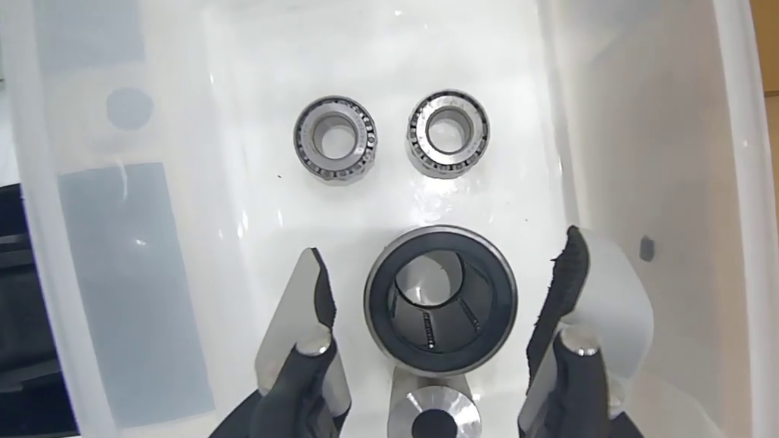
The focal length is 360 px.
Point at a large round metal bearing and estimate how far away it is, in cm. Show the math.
Position in the image: (337, 116)
Edges: (335, 96), (335, 183)
Apparent span = 183 - 96 = 87 px
Real span: about 4.0 cm
Depth = focal length * real span / apparent span = 360 * 4.0 / 87 = 16.6 cm
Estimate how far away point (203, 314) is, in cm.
18.3
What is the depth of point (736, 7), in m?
0.087
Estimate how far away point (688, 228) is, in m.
0.114
